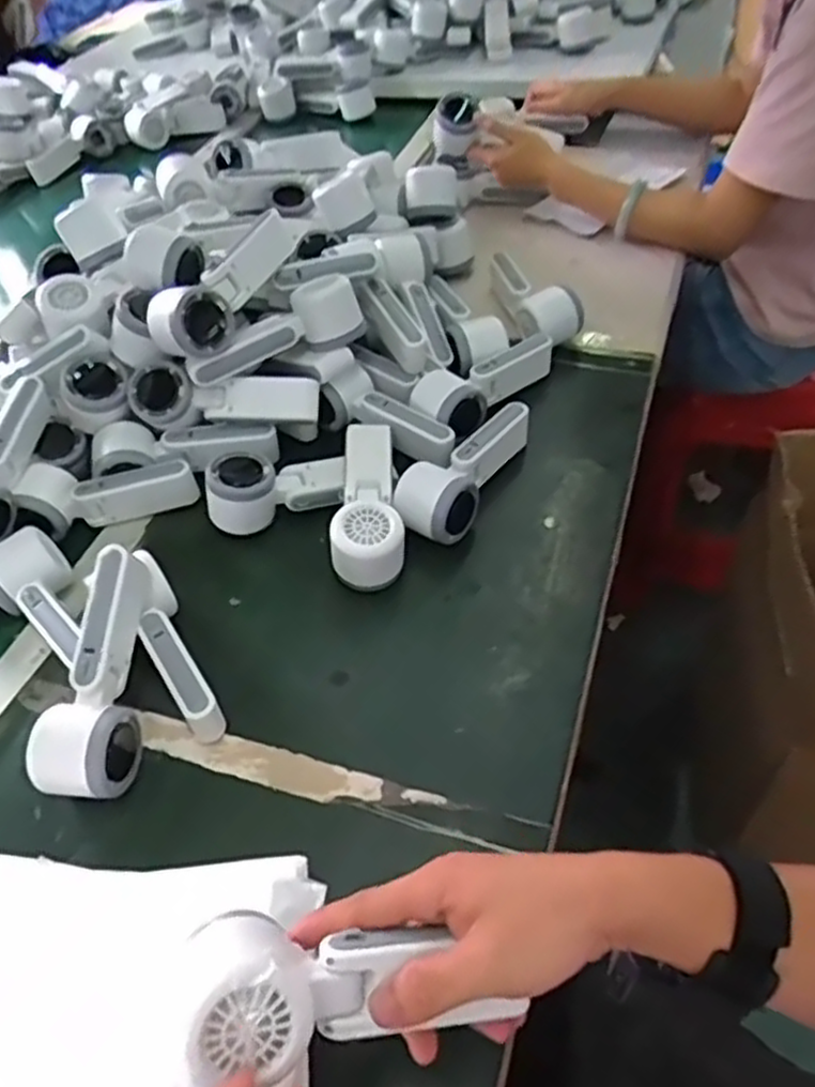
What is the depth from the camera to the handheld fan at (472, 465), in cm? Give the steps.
Opposite edges: (517, 401), (426, 538)
Real size parallel to the image plane ≈ 14.5 cm
Size in the image = √((517 − 426)² + (538 − 401)²) = 164 px
Focal length ≈ 770 px
Depth = focal length × real size / size in the image = 770 × 14.5 / 164 = 68.1 cm
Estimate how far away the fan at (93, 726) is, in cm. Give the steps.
Opposite edges: (135, 553), (43, 794)
Real size parallel to the image plane ≈ 18.0 cm
Size in the image = √((135 − 43)² + (794 − 553)²) = 258 px
Depth = focal length × real size / size in the image = 770 × 18.0 / 258 = 53.7 cm
